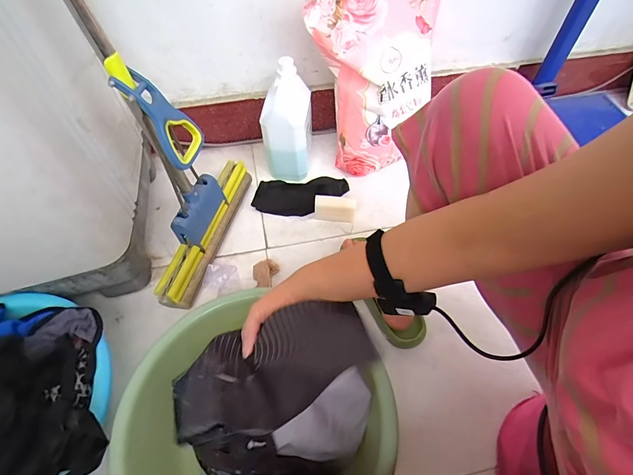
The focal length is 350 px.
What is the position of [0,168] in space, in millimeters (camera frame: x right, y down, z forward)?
(-378, -82, 430)

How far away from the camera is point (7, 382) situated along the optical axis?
43.6cm

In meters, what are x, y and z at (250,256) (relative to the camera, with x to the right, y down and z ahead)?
(-0.151, 0.044, 0.810)

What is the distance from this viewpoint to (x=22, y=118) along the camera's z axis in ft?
1.377

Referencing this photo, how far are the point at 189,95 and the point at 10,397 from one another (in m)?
0.738

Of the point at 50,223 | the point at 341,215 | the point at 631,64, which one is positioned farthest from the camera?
the point at 631,64

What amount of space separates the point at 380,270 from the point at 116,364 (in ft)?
1.937

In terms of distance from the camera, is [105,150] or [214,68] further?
[214,68]

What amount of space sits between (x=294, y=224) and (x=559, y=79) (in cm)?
91.0

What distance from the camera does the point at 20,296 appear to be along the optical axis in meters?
0.614

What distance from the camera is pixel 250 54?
2.774ft

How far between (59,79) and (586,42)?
3.966 ft

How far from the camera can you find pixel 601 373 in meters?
0.229

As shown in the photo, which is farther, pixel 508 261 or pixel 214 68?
pixel 214 68

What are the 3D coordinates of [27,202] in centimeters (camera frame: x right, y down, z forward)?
(-38.4, -4.6, 47.7)

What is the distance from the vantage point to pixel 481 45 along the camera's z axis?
3.023ft

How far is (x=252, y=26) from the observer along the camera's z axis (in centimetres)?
79.1

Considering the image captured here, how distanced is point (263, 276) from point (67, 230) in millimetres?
357

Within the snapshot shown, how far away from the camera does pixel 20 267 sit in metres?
0.557

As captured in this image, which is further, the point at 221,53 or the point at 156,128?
the point at 221,53

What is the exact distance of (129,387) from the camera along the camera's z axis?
1.693ft

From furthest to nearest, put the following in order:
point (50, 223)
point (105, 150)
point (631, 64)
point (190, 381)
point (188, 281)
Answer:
1. point (631, 64)
2. point (188, 281)
3. point (105, 150)
4. point (50, 223)
5. point (190, 381)

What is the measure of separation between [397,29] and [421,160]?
48.3 centimetres
